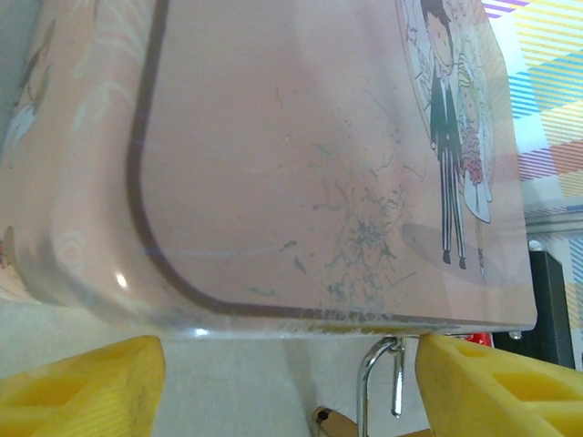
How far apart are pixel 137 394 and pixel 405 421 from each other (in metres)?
0.233

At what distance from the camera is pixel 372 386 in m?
0.223

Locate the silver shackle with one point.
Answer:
[363,375]

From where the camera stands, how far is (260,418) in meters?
0.152

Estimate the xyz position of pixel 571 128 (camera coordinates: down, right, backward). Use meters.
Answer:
(-0.131, 0.410, -0.509)

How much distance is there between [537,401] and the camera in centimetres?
6.1

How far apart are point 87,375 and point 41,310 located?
0.040 meters

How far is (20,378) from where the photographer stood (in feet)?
0.228

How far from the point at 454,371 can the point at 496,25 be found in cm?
44.5

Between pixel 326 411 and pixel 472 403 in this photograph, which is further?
pixel 326 411

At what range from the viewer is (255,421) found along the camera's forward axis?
0.150 metres

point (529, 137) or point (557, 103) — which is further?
point (529, 137)

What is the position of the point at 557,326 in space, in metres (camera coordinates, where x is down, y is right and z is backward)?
(0.131, 0.332, -0.433)

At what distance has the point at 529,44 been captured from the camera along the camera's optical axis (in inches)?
15.89

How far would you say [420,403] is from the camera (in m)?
0.272

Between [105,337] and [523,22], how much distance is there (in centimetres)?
48.5

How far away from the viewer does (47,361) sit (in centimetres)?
9.7

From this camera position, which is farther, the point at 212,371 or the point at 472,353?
the point at 212,371
